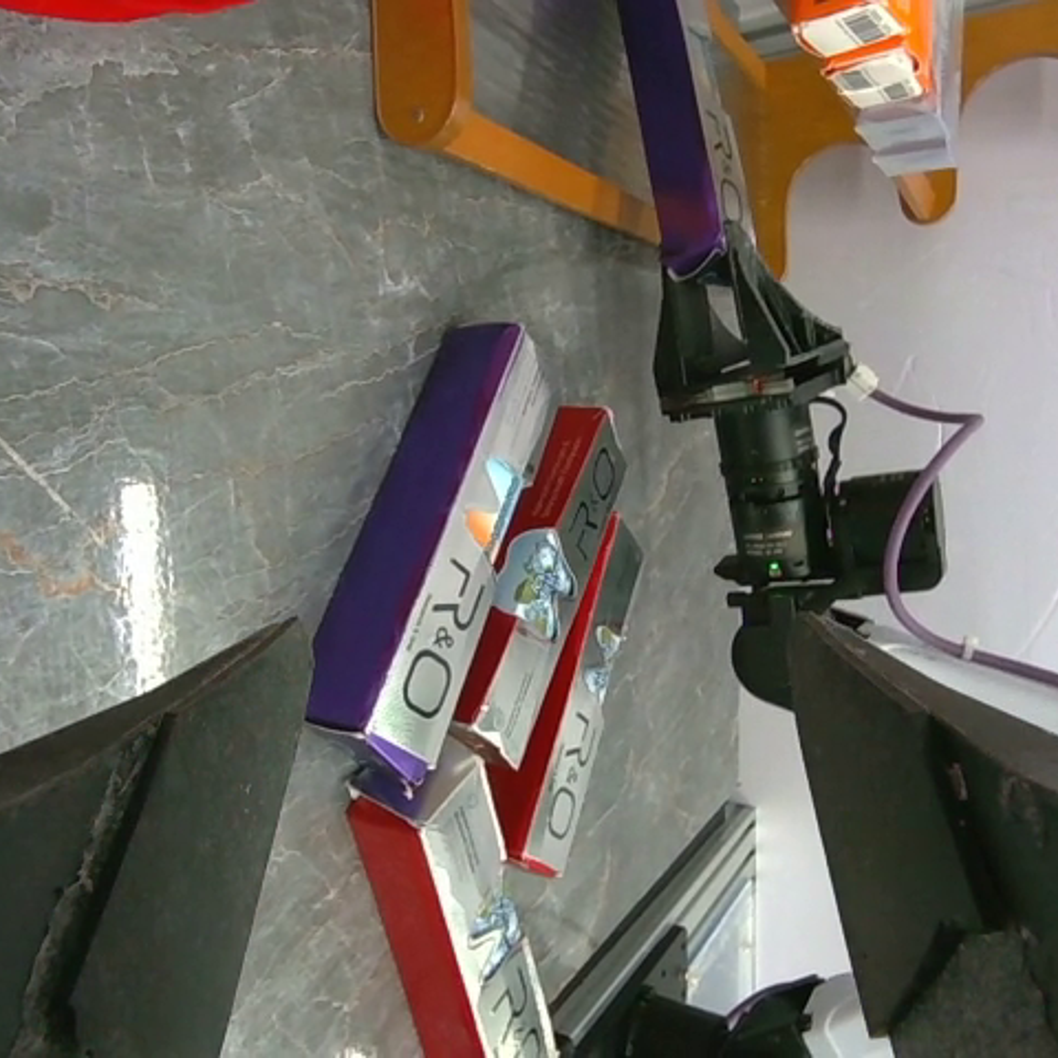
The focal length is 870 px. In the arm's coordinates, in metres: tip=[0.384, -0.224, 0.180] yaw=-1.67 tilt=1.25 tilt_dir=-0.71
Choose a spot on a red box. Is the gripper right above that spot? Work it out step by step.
Red box: pixel (541, 794)
Spot straight below the gripper: (17, 607)
Gap right in the picture ≈ 0.219 m
Gap up in the picture ≈ -0.102 m
Picture right, in the arm's axes = (cos(yaw), sin(yaw)) = (cos(-1.67), sin(-1.67)) = (-0.099, -0.995)
Picture up, in the arm's axes = (-sin(yaw), cos(yaw)) = (0.995, -0.099)
Move = gap right * picture right + gap up * picture up = 0.219 * (-0.099, -0.995) + (-0.102) * (0.995, -0.099) = (-0.123, -0.208) m
New position = tip + move = (0.384, -0.224) + (-0.123, -0.208) = (0.261, -0.432) m
Length of the move = sqrt((-0.123)^2 + (-0.208)^2) = 0.242 m
Lined up (within 0.02 m)? 0.242 >= 0.02, so no
